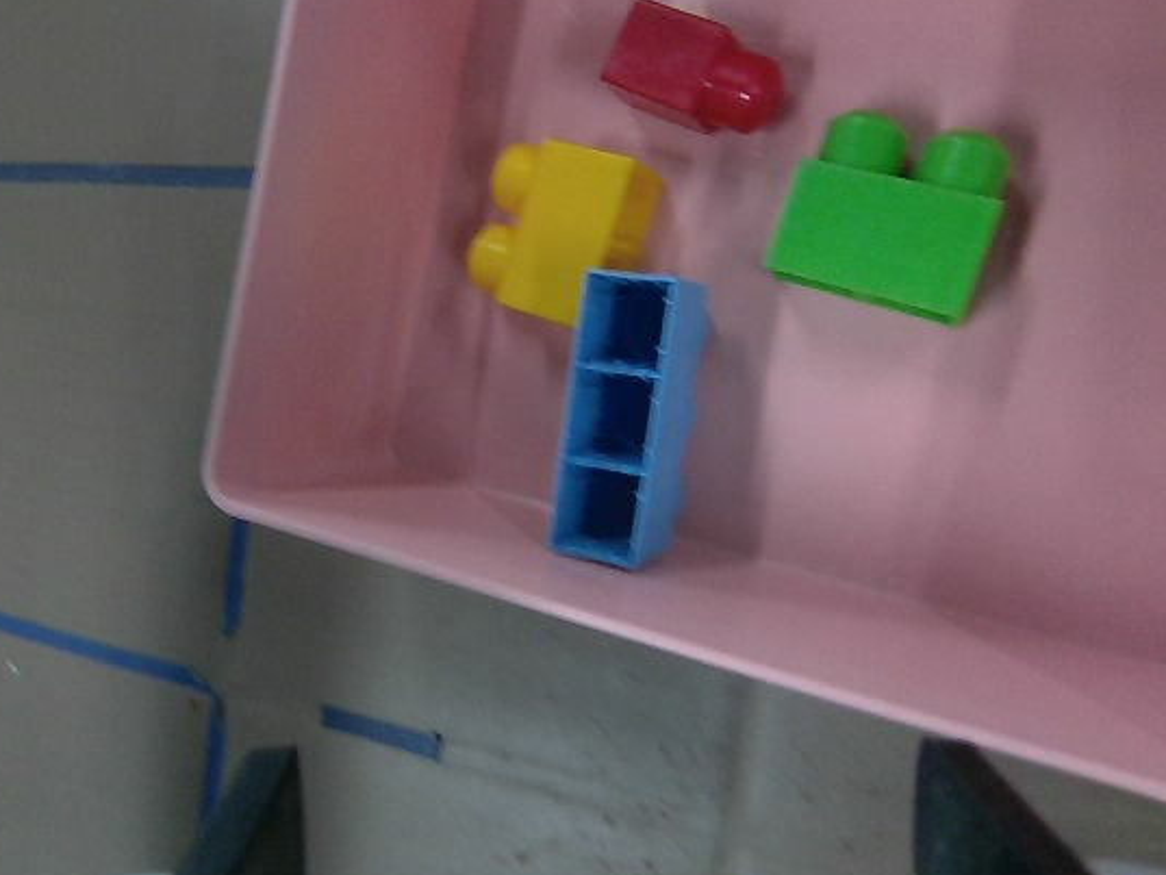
> hmm, the red block at (680, 66) or the blue block at (641, 333), which one is actually larger
the blue block
> How far does the red block at (680, 66) lie from the point of view of this shot? No need to be exact.
35 cm
> width check, the red block at (680, 66) vs 8 cm: is it wider
no
> What depth would a depth sensor at the camera report for the blue block at (641, 333)? No need to be exact.
36 cm
